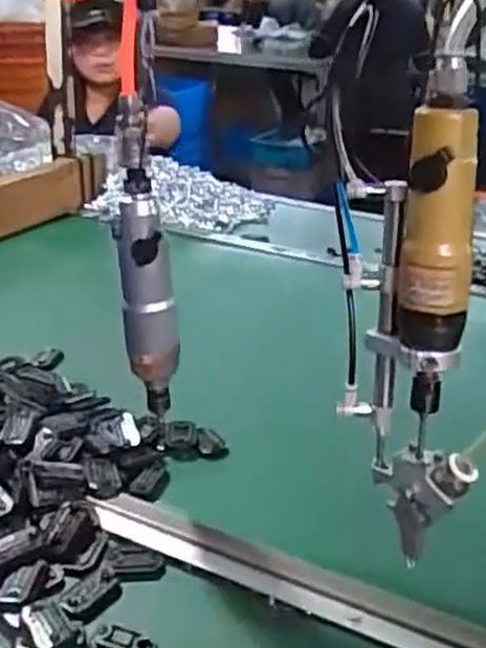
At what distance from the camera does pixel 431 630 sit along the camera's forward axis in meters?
0.518

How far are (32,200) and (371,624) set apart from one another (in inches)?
37.45

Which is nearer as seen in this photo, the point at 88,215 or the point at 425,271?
the point at 425,271

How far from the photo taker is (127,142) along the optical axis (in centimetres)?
51.7

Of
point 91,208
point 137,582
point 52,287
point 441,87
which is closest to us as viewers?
point 441,87

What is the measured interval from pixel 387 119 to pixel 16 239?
66.6 cm

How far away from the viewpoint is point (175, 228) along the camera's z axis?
127.8 centimetres

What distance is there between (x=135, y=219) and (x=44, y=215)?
804 mm

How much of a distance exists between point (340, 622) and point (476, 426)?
1.532 feet

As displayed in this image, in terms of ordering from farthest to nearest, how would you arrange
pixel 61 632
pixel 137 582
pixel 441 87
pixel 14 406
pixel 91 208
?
pixel 91 208
pixel 14 406
pixel 137 582
pixel 61 632
pixel 441 87

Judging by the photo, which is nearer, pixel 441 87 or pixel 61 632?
pixel 441 87

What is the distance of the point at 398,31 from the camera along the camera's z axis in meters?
1.087

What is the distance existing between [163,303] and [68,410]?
208 mm

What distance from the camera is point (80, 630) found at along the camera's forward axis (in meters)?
0.516

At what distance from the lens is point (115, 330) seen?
1158 mm

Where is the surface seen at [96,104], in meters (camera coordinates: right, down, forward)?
(-0.384, -0.582, 1.971)

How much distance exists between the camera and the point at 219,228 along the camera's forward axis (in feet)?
4.223

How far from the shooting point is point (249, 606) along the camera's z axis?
1.790 feet

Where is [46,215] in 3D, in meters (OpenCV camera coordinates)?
(-0.331, -0.187, 1.288)

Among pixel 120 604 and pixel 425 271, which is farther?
pixel 120 604

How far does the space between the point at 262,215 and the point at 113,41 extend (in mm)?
807

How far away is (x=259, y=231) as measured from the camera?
128.2 cm

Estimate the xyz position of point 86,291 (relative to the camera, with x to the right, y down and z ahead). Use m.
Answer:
(-0.235, -0.052, 1.159)
